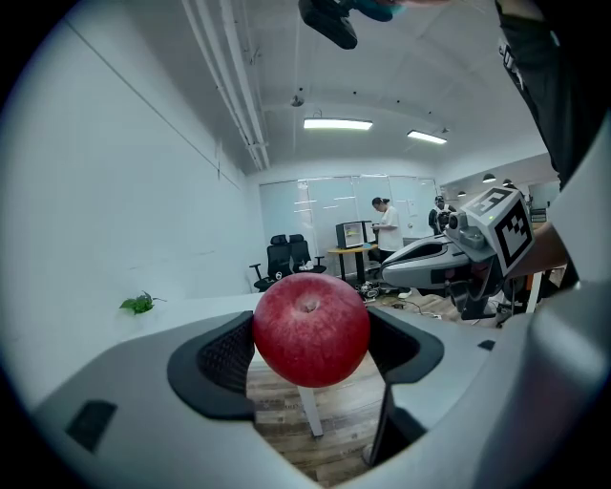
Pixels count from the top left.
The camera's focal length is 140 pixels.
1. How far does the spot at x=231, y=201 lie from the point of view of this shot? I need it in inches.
79.3 in from the camera.
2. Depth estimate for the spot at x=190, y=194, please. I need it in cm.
104.7 cm from the camera.
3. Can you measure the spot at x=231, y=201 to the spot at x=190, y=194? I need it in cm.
It comes to 99.3 cm.
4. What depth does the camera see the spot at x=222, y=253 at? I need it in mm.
Depth: 1598 mm.
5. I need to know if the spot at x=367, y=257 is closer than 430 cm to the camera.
yep
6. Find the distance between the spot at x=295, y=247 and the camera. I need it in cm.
Depth: 286.5 cm.
